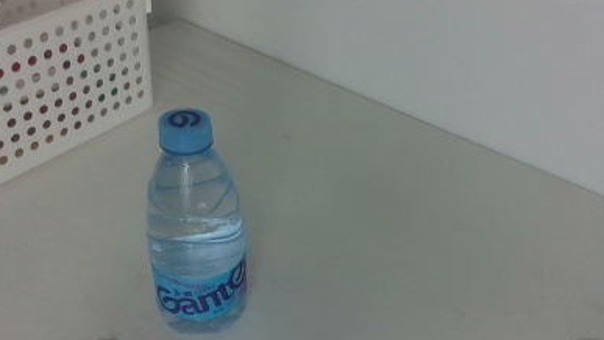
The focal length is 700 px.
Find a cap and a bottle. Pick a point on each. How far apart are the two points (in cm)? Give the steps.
Cap: pixel (184, 123), depth ~ 41.7 cm
Bottle: pixel (195, 216), depth ~ 43.2 cm
Offset across the image ~ 5.5 cm
Depth offset = 43.2 - 41.7 = 1.5 cm
Straight-line distance = sqrt(offset across the image**2 + depth offset**2) = sqrt(5.5**2 + 1.5**2) = 5.7 cm
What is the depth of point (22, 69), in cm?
59.1
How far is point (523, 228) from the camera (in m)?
0.62
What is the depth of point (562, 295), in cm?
55.1
